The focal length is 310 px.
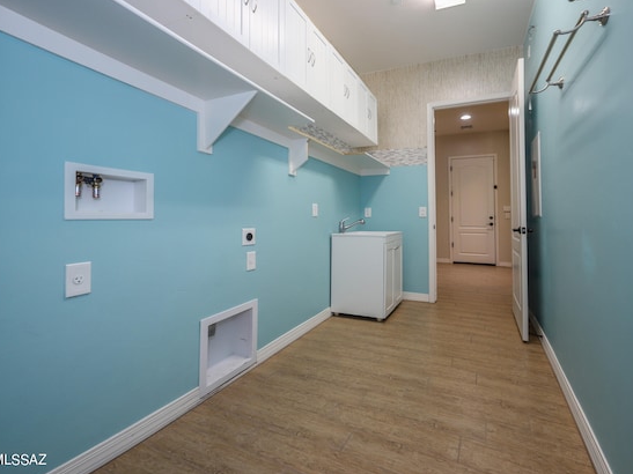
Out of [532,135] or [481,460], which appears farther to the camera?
[532,135]

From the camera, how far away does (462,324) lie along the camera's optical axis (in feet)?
9.47

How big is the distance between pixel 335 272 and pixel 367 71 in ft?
8.43

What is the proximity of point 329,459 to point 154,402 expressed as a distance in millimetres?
822

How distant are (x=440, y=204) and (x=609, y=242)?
6138 mm

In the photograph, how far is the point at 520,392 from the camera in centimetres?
176

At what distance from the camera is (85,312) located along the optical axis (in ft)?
3.81

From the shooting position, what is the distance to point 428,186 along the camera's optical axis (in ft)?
11.9

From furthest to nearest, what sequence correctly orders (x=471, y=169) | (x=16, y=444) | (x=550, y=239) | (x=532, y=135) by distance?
(x=471, y=169)
(x=532, y=135)
(x=550, y=239)
(x=16, y=444)

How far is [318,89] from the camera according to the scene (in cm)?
223

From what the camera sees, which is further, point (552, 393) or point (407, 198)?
point (407, 198)

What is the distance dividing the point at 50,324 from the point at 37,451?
0.41 m

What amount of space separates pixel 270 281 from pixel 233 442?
40.8 inches

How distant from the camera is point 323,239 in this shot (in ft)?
9.84

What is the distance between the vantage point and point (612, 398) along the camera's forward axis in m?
1.11

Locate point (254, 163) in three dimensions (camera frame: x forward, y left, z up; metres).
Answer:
(2.04, 0.41, 0.48)

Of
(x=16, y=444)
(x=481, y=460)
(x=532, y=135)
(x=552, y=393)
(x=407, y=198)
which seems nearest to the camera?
(x=16, y=444)

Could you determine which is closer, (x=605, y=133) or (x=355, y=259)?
(x=605, y=133)

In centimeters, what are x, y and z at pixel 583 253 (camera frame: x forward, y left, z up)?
(143, -123, -8)

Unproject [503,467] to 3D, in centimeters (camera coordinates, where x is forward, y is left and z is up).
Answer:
(122, -73, -90)

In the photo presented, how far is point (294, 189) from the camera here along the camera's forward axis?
251 cm

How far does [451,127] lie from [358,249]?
4561 millimetres

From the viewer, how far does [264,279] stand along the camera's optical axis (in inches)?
85.3
